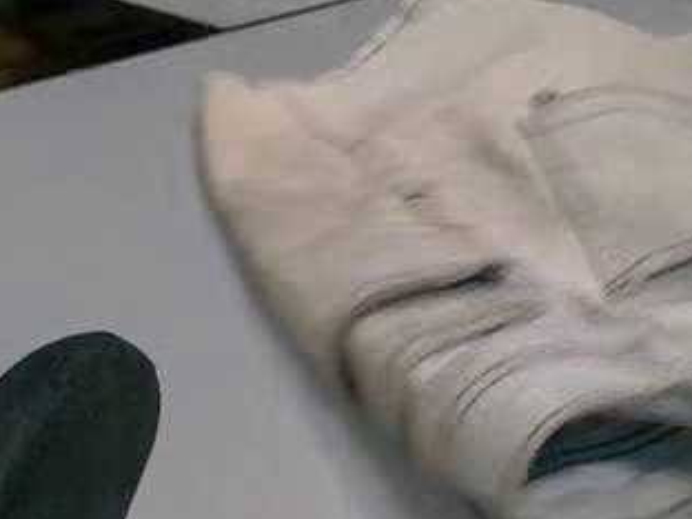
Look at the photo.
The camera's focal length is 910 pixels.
Which sits further from the lens, the point at (349, 103) or the point at (418, 509)?
[A] the point at (349, 103)
[B] the point at (418, 509)
Answer: A
Estimate the camera's range to the point at (604, 513).
[A] 28.2cm
[B] 45.4cm
[C] 10.9cm
[D] 17.5cm
Answer: A
Depth estimate for the point at (688, 182), please.
[A] 71.8cm
[B] 40.5cm
Answer: B
Seen from the camera, which is farther off, the point at (404, 127) or the point at (531, 245)?
[A] the point at (404, 127)
[B] the point at (531, 245)
Answer: A
